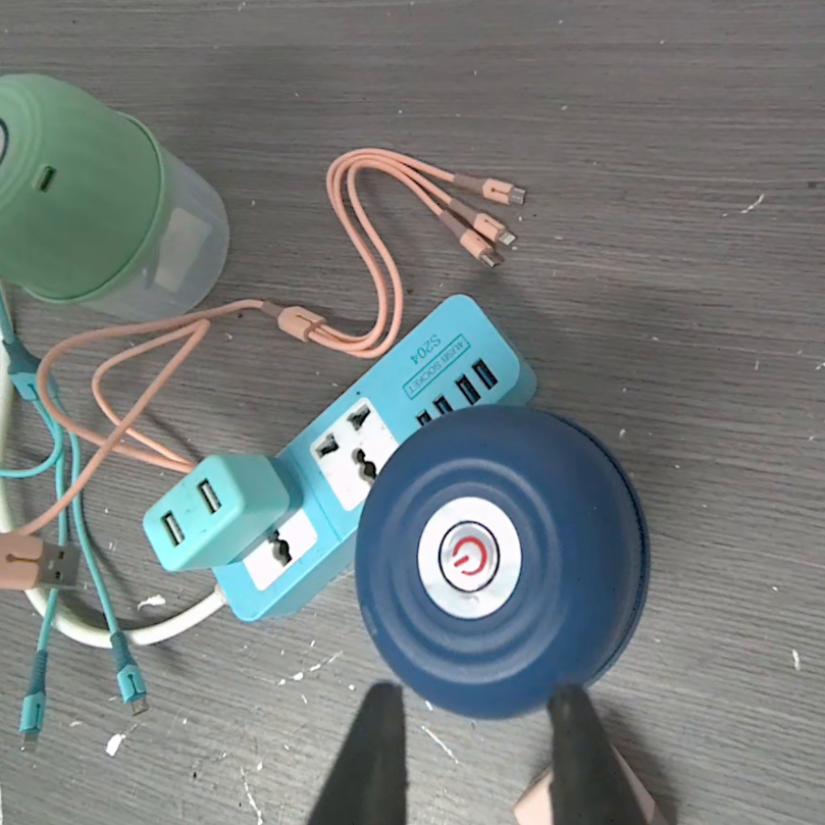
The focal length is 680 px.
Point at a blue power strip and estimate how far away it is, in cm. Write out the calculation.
Position in the image: (453, 365)
Endpoints: (228, 554), (495, 330)
Size in pixels = √((495 − 228)² + (554 − 330)²) = 349 px
Physical size ≈ 13.5 cm
Depth = focal length × physical size / size in pixels = 680 × 13.5 / 349 = 26.3 cm
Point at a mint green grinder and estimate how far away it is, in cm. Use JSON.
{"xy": [64, 204], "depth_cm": 27.4}
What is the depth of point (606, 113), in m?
0.33
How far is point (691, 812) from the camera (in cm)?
25.6
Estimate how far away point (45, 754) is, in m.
0.33
